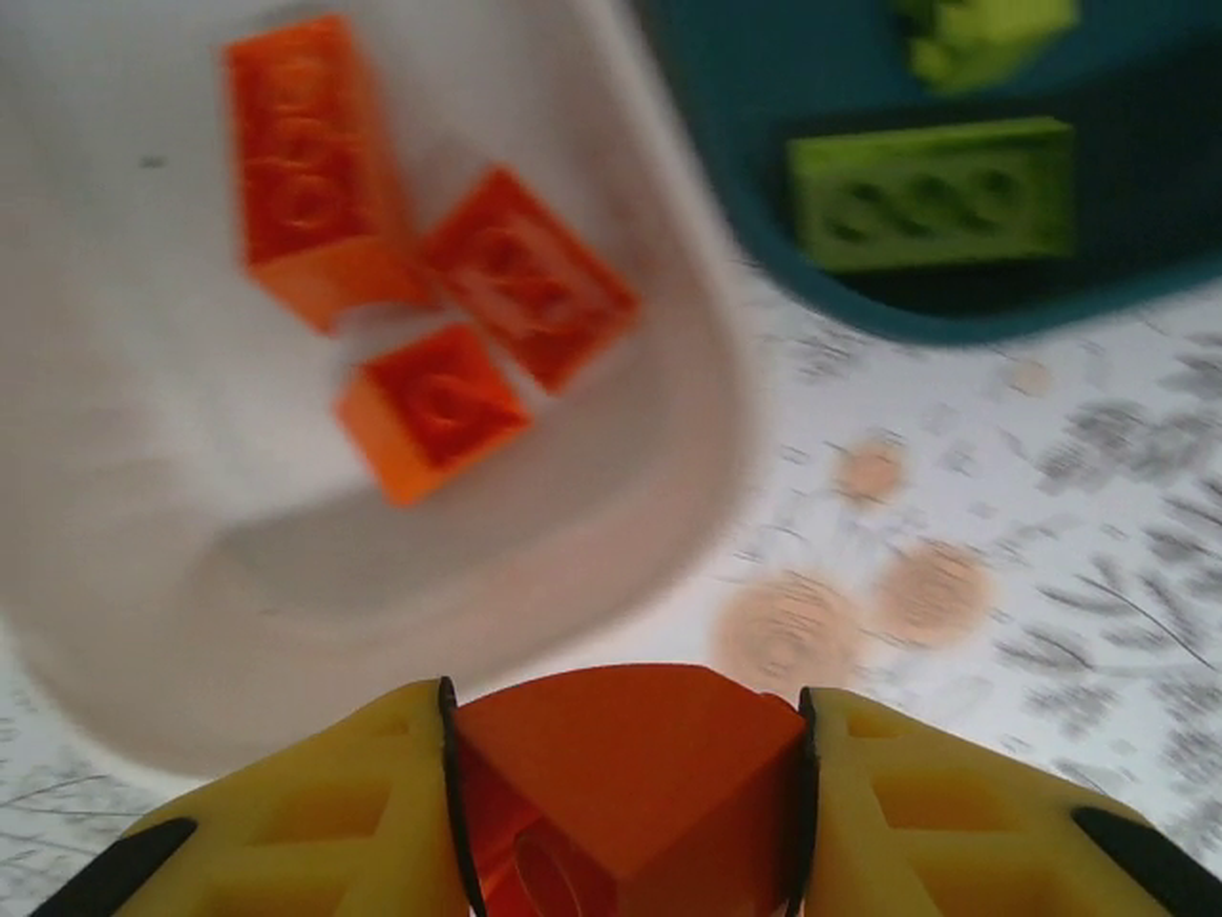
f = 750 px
To put the orange lego located at (x=503, y=253) on the opposite side of the green brick located at (x=965, y=191) in the camera's view, should it be moved right or left?
1. left
2. right
2.

Suppose the image were accidentally flipped horizontally. Would the orange brick located at (x=426, y=409) then show up to the right or left of the green brick located at (x=965, y=191)?
1. left
2. right
2.

With image rows numbered from the top starting at zero, is the row number of the orange brick located at (x=426, y=409) smaller than that of the orange lego located at (x=503, y=253)?
1. no
2. yes
1.

